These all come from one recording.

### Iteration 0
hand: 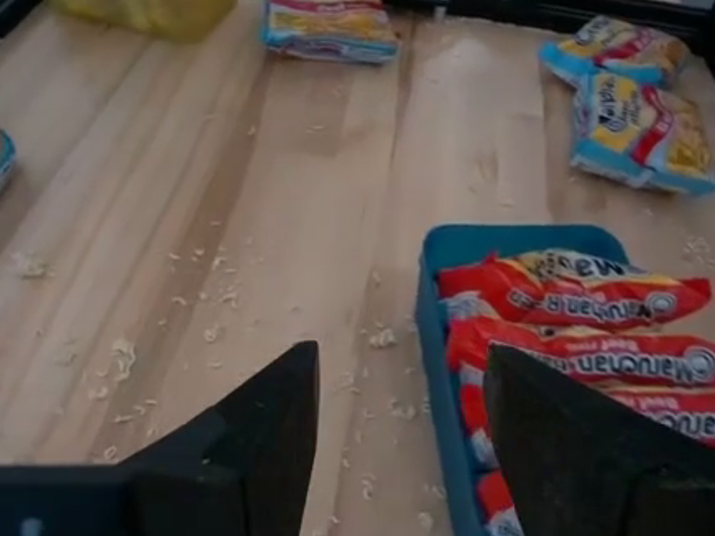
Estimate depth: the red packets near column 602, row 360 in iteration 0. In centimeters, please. Approximately 23.6 cm.

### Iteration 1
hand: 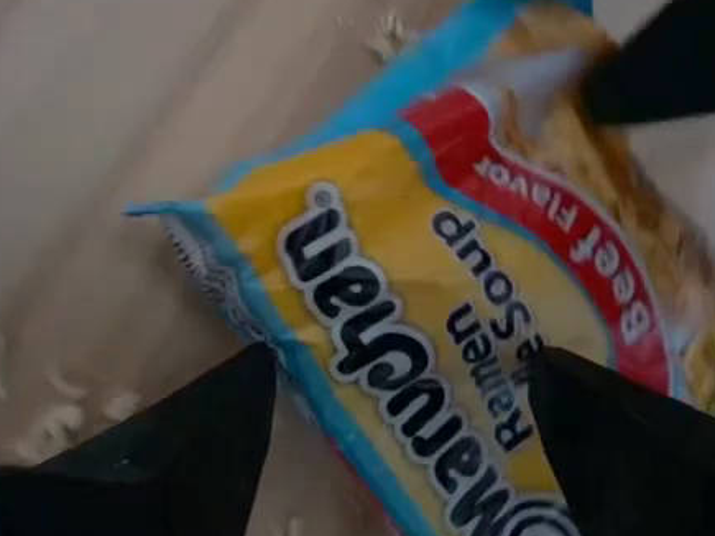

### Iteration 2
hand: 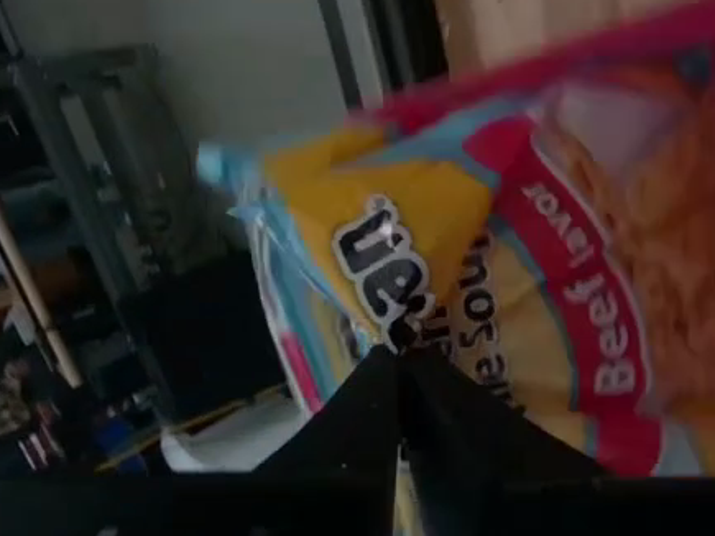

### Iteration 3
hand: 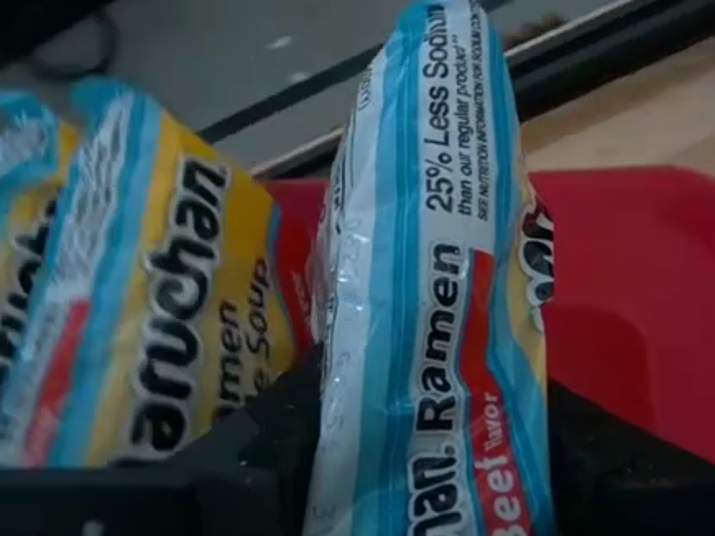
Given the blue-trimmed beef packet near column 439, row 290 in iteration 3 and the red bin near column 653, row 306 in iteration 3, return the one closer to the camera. Closer: the blue-trimmed beef packet
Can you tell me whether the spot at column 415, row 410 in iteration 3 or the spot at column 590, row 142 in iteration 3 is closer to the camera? The closer one is the spot at column 415, row 410 in iteration 3.
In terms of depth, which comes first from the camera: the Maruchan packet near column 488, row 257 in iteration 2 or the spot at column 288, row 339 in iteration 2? the Maruchan packet near column 488, row 257 in iteration 2
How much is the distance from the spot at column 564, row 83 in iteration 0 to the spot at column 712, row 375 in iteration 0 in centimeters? It's about 41.3 cm.
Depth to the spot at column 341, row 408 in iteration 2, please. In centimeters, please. I'd estimate 7.4 cm.
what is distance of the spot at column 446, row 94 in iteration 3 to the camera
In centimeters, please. 8.4 cm or so.
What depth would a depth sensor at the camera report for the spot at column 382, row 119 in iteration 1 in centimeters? About 9.8 cm from the camera.
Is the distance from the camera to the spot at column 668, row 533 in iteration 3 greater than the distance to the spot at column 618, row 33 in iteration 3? no
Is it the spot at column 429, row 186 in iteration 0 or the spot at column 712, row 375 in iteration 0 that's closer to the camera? the spot at column 712, row 375 in iteration 0
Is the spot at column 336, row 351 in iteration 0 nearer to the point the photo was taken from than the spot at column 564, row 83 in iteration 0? yes
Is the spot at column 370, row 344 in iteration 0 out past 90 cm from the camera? no
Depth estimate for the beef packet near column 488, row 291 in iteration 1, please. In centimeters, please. 9.9 cm or so.
